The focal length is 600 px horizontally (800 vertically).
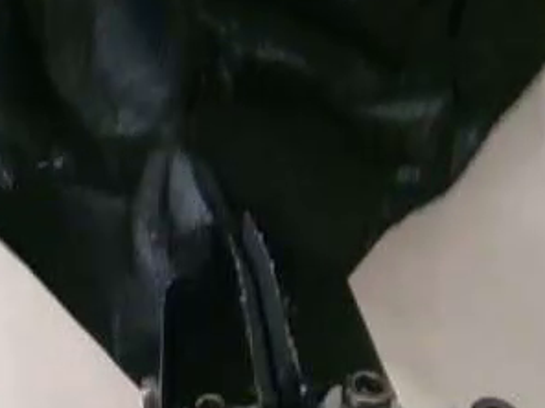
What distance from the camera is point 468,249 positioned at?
0.413m

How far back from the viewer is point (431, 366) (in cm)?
47.6

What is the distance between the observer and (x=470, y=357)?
0.467 metres

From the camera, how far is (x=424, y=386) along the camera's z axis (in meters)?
0.488

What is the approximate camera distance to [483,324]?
1.466 feet

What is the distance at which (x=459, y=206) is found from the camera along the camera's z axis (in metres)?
0.395

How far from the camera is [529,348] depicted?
1.497 ft

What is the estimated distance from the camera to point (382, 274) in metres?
0.432

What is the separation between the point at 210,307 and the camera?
0.115 meters
